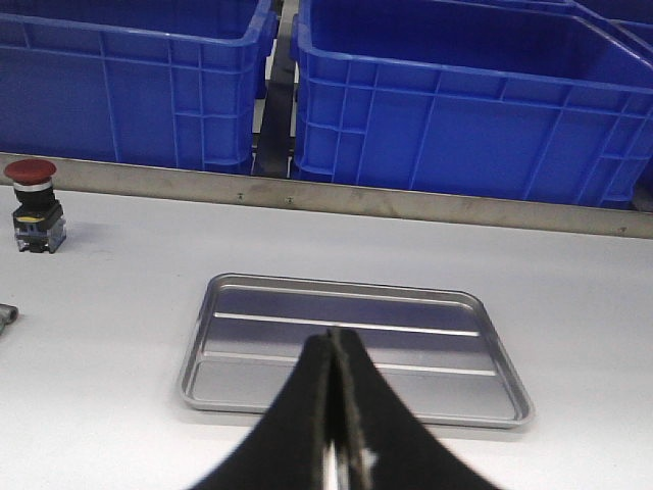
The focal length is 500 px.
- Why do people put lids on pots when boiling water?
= A lid traps heat, so the water boils faster.
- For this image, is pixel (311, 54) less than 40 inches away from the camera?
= Yes
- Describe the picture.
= A shallow silver tray sits on a white table with a red-topped button to the left, large blue bins behind, and a dark gripper in the foreground.
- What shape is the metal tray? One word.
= Rectangular
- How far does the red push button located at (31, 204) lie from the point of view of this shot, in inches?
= 17.0
